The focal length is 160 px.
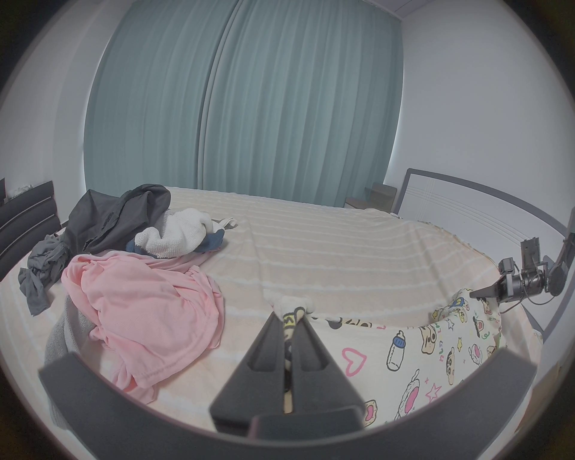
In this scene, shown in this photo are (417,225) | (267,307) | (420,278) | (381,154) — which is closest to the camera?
(267,307)

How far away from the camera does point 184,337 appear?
14.3 cm

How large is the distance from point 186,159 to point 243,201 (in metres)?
0.75

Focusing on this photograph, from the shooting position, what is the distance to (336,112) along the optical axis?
3.564ft

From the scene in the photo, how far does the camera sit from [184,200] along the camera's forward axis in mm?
715

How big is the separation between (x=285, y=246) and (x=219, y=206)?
44.5 cm

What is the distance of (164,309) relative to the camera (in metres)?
0.15

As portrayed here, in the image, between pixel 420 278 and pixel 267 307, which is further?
pixel 420 278

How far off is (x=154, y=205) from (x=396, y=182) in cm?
166.4

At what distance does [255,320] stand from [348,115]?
1.55m

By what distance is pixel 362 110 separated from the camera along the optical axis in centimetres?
111.7

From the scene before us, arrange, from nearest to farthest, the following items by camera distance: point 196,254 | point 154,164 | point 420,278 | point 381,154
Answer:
point 196,254 < point 420,278 < point 154,164 < point 381,154

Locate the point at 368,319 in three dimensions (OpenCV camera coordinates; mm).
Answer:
(159, 173, 254)

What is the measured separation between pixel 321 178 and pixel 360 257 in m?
1.02

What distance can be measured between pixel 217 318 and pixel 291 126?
1.33 m

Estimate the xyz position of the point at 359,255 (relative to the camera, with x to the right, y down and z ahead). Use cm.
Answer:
(24.5, 8.5, 49.4)

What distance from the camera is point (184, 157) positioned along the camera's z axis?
1.07 m

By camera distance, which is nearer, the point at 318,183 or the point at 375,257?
the point at 375,257

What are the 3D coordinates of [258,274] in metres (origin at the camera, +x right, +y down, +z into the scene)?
(-0.065, 0.099, 0.335)

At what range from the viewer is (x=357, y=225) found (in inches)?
30.86

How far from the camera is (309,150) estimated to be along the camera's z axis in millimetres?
1209

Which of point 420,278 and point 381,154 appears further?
point 381,154

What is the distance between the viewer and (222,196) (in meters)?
0.89
